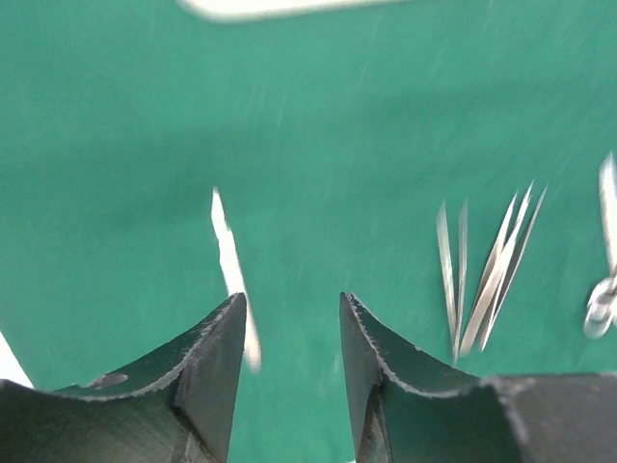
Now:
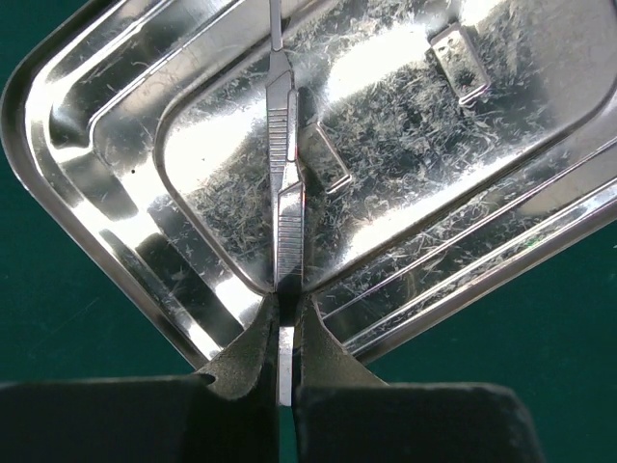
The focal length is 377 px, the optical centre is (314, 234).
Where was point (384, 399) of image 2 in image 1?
on the gripper
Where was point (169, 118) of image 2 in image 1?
out of view
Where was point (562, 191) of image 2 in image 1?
out of view
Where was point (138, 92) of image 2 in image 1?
out of view
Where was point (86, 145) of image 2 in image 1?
out of view
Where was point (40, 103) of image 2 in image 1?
out of view
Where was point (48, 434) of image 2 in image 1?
on the gripper
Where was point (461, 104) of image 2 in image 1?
out of view
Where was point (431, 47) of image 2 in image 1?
out of view
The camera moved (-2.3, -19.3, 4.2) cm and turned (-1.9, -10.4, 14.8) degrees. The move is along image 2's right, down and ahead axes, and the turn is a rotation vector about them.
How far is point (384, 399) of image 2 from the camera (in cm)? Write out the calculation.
Match in image 1: it moves with the camera, so can't triangulate
Depth by eye ≈ 3.2 cm
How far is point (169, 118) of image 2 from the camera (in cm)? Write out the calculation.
Match in image 1: out of view, so can't triangulate
Depth by eye ≈ 13.9 cm
